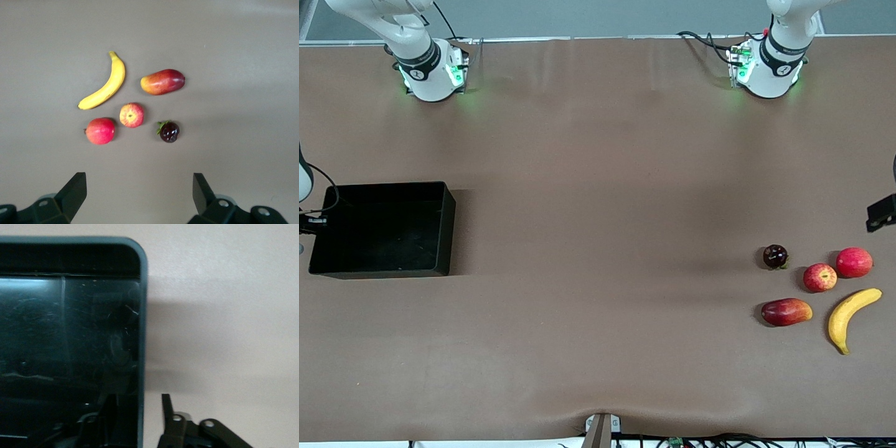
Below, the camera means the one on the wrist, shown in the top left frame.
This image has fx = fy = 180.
The apple at pixel [132, 115] less wide than 3.8 in? yes
Say the depth of the banana at pixel [107, 86]. (in inches) No need to be exact. 20 in
Find the depth of the apple at pixel [132, 115]. (in inches) No need to be exact. 19 in
